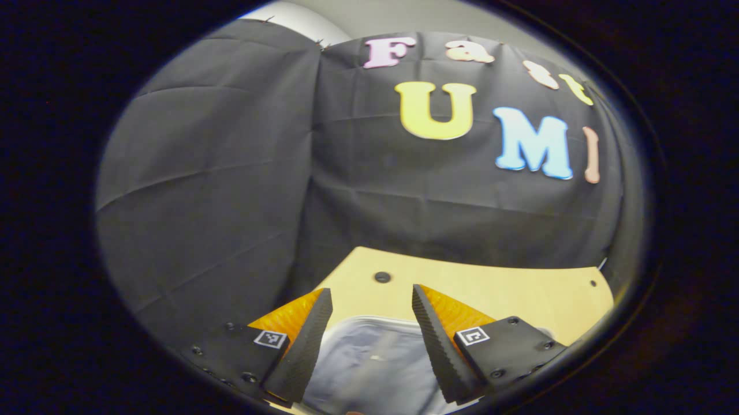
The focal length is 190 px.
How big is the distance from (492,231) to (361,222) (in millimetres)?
637

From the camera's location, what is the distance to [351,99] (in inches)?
31.95

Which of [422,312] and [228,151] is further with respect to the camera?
[228,151]

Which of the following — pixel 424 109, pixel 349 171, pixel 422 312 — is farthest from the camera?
pixel 349 171

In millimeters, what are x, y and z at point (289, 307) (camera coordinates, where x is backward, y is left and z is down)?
(-102, 55, 76)

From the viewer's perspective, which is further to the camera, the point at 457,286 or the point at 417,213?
the point at 417,213

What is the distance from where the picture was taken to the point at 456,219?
746 millimetres

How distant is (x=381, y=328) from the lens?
11.48 inches

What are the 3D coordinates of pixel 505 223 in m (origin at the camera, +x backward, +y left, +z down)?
(-0.649, -0.598, 0.065)

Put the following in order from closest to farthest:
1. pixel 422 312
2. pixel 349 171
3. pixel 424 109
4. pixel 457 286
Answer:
pixel 422 312
pixel 457 286
pixel 424 109
pixel 349 171

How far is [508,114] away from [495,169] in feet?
1.074

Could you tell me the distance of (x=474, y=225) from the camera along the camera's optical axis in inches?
28.13

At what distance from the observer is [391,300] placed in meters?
0.422

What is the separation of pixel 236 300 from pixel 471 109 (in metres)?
1.436

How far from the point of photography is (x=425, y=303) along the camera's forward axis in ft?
0.357

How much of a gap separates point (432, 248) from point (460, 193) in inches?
12.20

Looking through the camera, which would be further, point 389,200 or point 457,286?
point 389,200

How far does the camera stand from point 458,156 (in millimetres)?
699

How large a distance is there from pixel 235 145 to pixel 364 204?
0.683 meters

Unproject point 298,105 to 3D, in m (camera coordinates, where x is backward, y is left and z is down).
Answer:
(-0.778, 0.374, -0.638)

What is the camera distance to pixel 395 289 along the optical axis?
1.519ft

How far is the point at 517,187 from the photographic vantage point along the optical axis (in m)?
0.607

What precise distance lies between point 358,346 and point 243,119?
0.939 meters
